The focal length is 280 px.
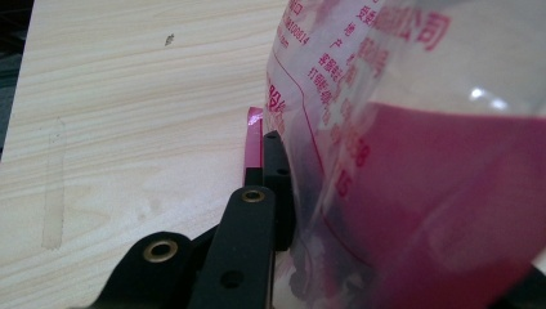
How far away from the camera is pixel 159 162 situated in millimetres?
168

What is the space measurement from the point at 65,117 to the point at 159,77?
67 millimetres

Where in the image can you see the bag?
[412,160]

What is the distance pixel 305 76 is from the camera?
0.352ft

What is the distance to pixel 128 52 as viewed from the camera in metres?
0.222

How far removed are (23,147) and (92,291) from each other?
0.106 metres

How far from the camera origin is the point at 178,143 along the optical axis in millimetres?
176

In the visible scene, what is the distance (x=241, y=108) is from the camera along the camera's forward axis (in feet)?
0.634

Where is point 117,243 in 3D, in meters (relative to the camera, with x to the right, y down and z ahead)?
(-0.079, 0.046, 0.142)

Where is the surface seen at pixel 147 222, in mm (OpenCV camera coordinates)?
(-67, 36, 149)

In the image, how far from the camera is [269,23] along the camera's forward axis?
24.8 cm

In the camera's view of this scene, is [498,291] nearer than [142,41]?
Yes

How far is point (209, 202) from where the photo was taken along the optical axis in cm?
15.6

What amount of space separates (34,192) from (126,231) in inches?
2.41

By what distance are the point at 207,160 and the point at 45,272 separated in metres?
0.095

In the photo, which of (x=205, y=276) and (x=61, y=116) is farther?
(x=61, y=116)

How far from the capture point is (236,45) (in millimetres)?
230

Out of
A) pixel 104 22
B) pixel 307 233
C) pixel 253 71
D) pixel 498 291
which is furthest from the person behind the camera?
pixel 104 22
